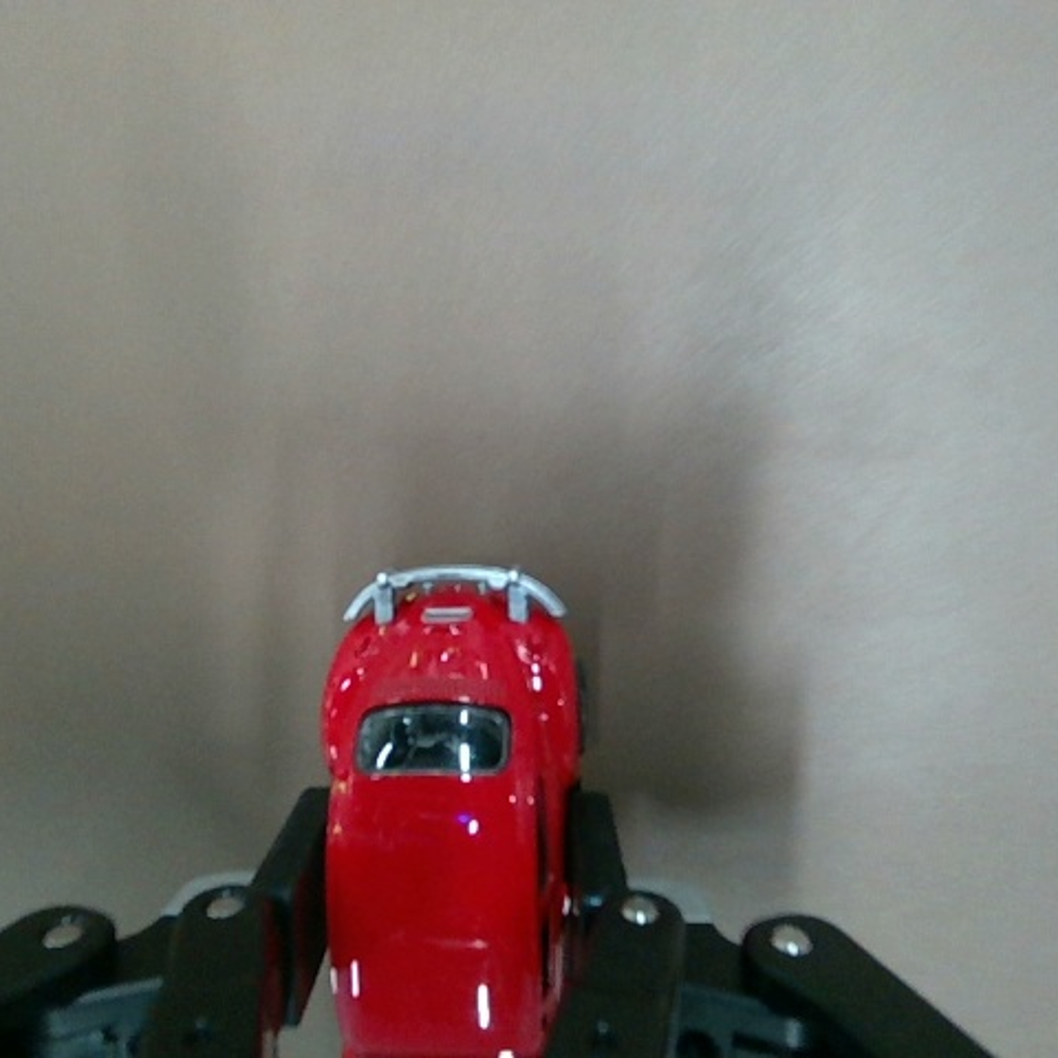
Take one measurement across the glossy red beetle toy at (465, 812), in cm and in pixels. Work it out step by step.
Actual span ≈ 3.8 cm
Endpoints: (329, 812), (565, 812)
Span in the image = 565 − 329 = 236 px
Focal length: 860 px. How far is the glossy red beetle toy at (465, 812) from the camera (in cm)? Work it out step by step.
Distance = focal length × actual span / span in the image = 860 × 3.8 / 236 = 13.8 cm
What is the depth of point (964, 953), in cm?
15.6
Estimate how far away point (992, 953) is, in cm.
15.5
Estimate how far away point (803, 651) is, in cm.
15.6
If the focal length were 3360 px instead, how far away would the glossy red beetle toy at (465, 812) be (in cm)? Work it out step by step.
Distance = focal length × actual span / span in the image = 3360 × 3.8 / 236 = 54.1 cm
